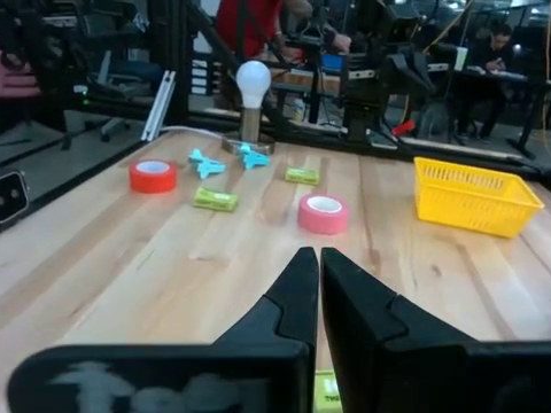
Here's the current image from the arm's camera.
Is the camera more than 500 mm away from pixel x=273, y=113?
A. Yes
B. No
A
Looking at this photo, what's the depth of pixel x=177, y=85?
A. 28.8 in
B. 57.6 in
A
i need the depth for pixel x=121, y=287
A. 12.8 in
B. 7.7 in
A
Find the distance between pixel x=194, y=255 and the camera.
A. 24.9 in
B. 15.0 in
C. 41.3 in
B
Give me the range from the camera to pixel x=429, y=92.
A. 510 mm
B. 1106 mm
A
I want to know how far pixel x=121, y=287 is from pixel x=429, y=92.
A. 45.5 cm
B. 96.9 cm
A
